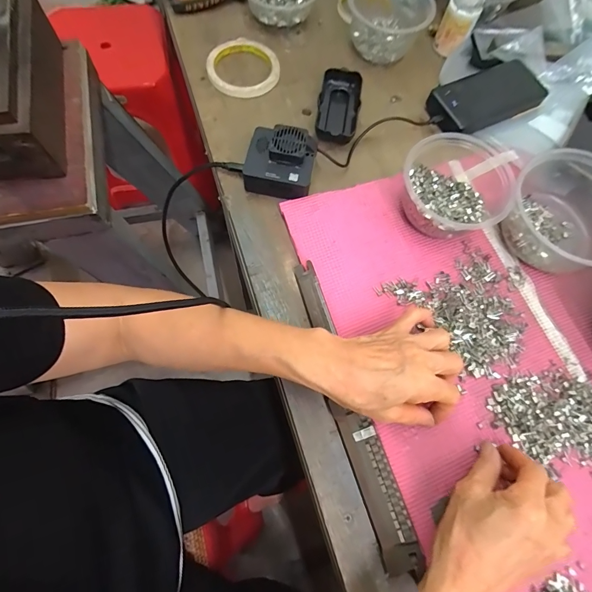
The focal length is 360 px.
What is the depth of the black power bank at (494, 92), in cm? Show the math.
Edge pixels: (431, 118), (538, 80)
True span ≈ 15.3 cm
Span in the image = √((538 − 431)² + (118 − 80)²) = 114 px
Distance from the camera = focal length × true span ÷ span in the image = 360 × 15.3 ÷ 114 = 48.3 cm
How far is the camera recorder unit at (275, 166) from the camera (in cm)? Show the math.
Edge pixels: (244, 161), (314, 161)
True span ≈ 8.3 cm
Span in the image = 314 − 244 = 70 px
Distance from the camera = focal length × true span ÷ span in the image = 360 × 8.3 ÷ 70 = 42.7 cm
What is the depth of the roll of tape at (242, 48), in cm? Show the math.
Edge pixels: (205, 67), (280, 67)
True span ≈ 10.2 cm
Span in the image = 280 − 205 = 75 px
Distance from the camera = focal length × true span ÷ span in the image = 360 × 10.2 ÷ 75 = 49.0 cm
